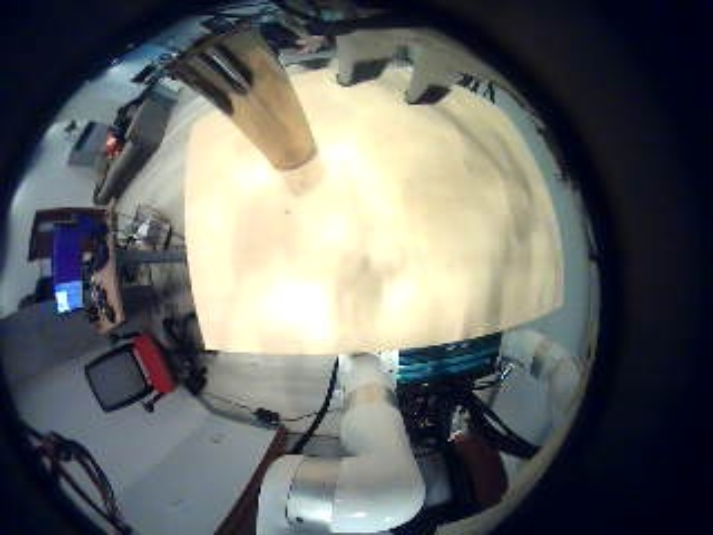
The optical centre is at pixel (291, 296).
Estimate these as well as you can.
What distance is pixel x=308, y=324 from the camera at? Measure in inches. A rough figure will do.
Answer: 13 inches
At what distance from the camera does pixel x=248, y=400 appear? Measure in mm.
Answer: 1502 millimetres
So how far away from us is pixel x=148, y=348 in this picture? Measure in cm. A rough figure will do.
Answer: 101 centimetres
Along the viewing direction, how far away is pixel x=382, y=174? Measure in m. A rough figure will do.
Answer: 0.24 metres
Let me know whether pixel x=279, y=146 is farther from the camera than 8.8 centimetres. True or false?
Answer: true
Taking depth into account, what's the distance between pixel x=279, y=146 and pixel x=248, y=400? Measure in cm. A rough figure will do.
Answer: 189 centimetres
